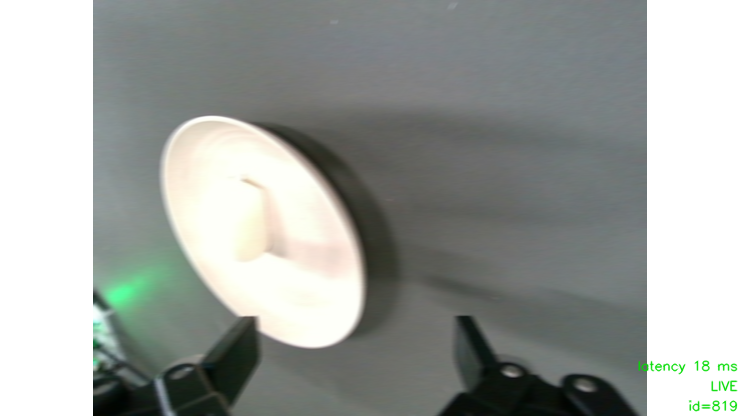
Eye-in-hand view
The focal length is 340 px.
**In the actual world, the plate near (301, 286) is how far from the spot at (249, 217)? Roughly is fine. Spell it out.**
Seven centimetres

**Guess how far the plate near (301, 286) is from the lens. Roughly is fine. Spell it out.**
Twenty-eight centimetres

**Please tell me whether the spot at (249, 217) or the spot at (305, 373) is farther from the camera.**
The spot at (305, 373)

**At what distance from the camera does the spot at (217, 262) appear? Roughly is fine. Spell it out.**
Thirty-one centimetres

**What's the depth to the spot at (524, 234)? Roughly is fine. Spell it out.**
Eighteen centimetres

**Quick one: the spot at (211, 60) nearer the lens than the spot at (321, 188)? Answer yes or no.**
No

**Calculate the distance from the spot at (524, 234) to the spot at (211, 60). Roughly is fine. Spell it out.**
Twenty-three centimetres

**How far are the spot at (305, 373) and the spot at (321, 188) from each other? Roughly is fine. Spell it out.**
Twenty-five centimetres

